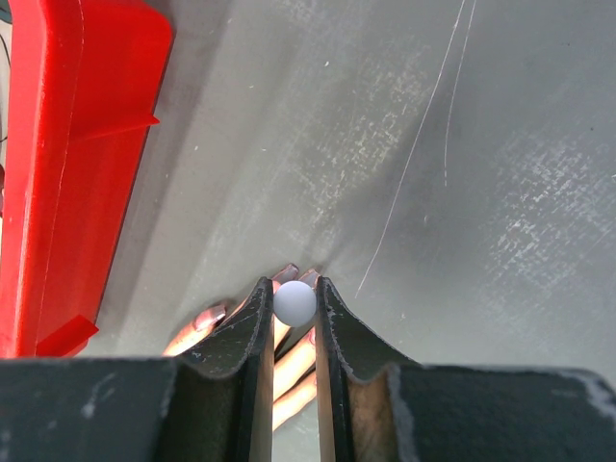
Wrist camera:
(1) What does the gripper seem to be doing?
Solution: It seems to be holding a small object with a round end between its two fingers.
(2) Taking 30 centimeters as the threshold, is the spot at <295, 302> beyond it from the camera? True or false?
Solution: False
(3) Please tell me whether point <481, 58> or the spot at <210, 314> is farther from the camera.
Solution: spot at <210, 314>
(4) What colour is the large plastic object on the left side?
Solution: It is bright red.
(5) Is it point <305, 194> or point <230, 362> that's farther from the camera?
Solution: point <305, 194>
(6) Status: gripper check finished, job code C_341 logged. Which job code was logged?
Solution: C_341
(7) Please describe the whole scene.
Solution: Two dark gripper fingers come together at the bottom of the view, with a small pale round object between their tips. Behind them are several finger-like shapes with darker tips, over a scratched, plain surface. Part of a smooth, raised-edged plastic object runs along the left side.
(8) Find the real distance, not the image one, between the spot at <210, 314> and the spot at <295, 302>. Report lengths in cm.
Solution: 11.2
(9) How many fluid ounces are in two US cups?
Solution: 16 fluid ounces
